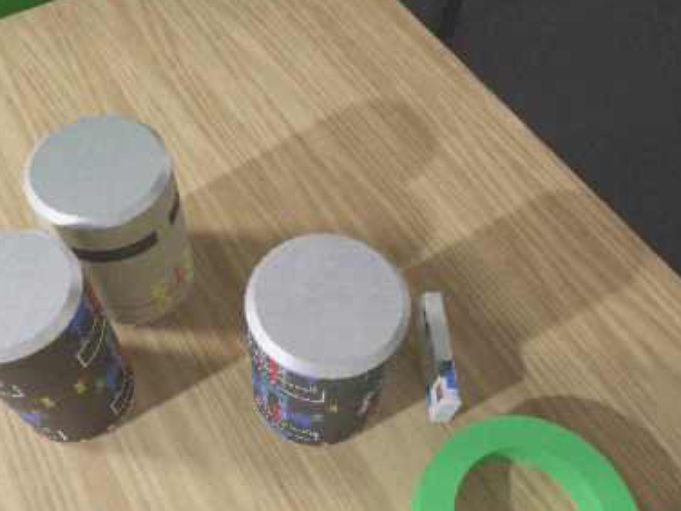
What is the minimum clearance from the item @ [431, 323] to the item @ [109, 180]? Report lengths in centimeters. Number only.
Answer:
14
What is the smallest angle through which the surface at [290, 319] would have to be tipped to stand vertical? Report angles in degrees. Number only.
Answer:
90
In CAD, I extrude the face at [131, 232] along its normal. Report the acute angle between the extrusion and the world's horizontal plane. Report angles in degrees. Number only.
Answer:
0
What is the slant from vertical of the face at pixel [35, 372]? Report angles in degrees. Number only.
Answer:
0
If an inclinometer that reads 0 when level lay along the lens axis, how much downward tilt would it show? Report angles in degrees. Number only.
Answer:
57
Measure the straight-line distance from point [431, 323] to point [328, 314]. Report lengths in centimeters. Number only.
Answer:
11
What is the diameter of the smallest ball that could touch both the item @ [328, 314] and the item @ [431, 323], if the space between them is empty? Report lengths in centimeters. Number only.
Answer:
3
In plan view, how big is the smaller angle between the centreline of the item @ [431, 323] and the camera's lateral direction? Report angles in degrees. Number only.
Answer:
85
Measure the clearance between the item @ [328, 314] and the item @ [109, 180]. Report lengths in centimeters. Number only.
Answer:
6
